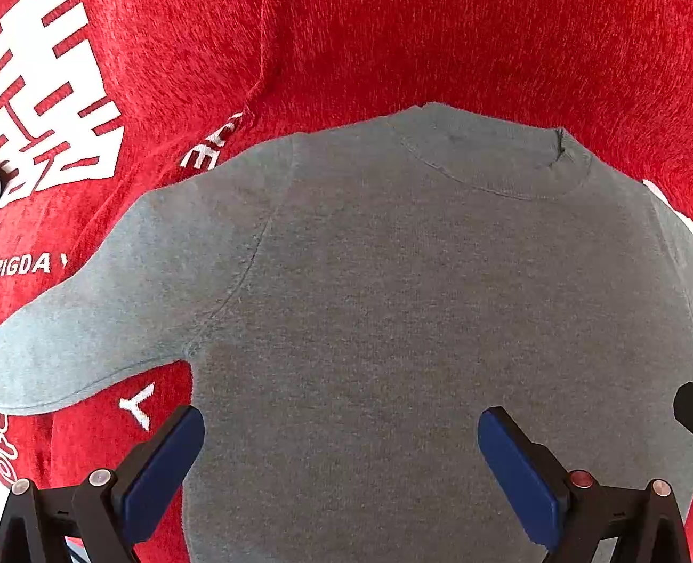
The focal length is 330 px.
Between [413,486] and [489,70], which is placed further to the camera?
[489,70]

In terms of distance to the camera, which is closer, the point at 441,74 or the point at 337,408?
the point at 337,408

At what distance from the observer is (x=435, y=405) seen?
0.565ft

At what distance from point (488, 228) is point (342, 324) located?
0.375ft

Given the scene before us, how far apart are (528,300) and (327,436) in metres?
0.148

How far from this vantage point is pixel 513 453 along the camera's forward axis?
74 mm

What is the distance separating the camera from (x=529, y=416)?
0.166 m

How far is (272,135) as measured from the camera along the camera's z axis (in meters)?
0.261

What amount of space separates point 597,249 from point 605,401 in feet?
0.364

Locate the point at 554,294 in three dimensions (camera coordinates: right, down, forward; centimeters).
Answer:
(13.7, 0.6, 18.6)

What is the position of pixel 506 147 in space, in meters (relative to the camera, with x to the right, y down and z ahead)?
(0.128, -0.109, 0.227)

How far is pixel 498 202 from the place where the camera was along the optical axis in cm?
20.9

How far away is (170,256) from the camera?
0.714 feet

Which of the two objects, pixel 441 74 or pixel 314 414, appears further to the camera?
pixel 441 74

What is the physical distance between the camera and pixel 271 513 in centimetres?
15.8

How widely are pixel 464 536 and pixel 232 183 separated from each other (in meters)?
0.288

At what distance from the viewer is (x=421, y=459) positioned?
165 millimetres

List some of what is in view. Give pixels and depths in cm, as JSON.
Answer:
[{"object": "red blanket", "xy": [389, 29], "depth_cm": 21.2}]
